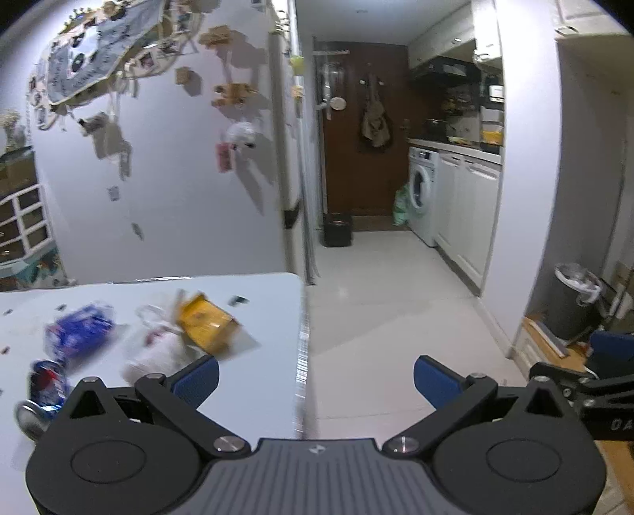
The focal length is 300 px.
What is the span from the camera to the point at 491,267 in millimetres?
1414

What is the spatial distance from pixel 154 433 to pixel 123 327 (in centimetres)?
42.9

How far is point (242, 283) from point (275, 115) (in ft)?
2.15

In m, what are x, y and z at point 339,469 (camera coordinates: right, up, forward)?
(0.005, -0.037, 0.053)

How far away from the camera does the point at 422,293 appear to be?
1.81 m

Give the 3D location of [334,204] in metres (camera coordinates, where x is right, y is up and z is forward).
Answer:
(0.195, 0.887, 3.004)

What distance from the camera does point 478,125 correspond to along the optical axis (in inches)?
76.93

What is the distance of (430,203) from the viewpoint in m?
2.25

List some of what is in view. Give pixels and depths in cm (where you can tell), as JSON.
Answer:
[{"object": "white table", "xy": [254, 380], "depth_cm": 30.5}, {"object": "white bag", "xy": [153, 349], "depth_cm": 28.1}, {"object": "can", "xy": [42, 392]}, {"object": "yellow carton", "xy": [208, 323], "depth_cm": 34.5}, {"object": "blue wrapper", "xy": [79, 331], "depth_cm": 34.1}]

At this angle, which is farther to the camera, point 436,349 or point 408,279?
point 408,279

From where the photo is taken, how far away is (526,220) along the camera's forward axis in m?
1.05

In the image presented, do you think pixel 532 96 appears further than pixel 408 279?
No

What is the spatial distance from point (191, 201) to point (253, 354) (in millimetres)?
817

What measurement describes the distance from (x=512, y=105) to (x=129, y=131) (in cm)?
162.4

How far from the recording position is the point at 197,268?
109.4 centimetres

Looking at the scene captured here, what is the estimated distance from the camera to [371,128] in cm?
259.0

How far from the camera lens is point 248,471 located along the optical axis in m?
0.05

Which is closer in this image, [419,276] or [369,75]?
[419,276]
